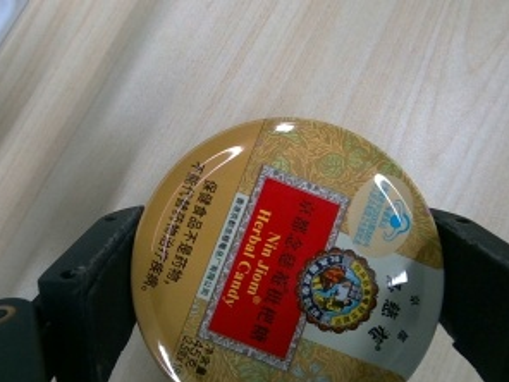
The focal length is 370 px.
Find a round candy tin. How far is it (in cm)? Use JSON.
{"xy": [286, 269], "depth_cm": 7.7}
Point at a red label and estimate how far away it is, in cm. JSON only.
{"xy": [257, 315], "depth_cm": 7.7}
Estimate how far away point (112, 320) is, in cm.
7.6
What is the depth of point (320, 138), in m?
0.079
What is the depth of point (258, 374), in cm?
7.6
